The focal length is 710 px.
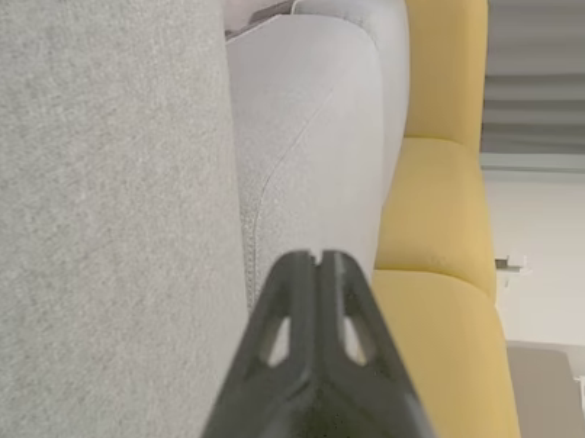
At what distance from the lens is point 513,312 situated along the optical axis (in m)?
2.17

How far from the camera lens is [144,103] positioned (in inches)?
10.03

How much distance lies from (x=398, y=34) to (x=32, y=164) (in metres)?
2.13

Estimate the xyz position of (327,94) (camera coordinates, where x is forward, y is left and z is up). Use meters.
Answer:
(0.997, -0.050, 0.176)

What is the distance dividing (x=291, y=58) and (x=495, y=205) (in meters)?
2.14

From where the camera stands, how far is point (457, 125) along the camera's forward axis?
282.4 cm

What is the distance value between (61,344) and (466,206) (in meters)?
2.07

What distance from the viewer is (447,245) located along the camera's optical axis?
1.90 m

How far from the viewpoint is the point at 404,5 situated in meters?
2.71

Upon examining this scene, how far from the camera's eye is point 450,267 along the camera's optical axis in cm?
179.9

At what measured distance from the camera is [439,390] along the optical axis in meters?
1.31

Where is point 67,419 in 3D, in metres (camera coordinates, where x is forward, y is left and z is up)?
(0.207, 0.065, -0.059)

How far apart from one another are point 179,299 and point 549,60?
3.62m

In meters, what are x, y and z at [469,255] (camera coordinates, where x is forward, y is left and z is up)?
(1.858, -0.468, -0.097)

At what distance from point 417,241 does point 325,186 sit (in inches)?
43.57

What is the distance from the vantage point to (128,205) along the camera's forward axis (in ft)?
0.79

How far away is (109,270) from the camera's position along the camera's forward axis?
229 mm
